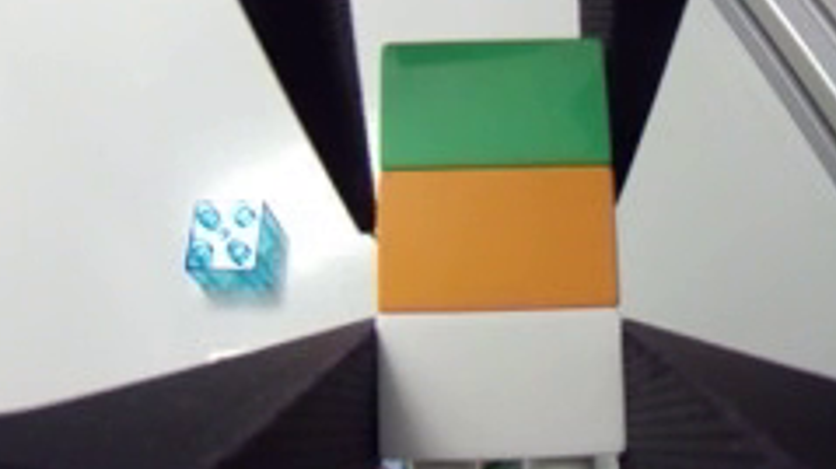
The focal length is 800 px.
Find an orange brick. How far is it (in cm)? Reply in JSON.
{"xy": [498, 236], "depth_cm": 10.2}
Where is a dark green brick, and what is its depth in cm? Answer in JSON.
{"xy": [498, 103], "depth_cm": 10.8}
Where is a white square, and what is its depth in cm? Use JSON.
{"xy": [498, 379], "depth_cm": 9.6}
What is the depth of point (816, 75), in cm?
30.7
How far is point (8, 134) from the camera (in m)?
0.362
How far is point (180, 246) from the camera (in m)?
0.322
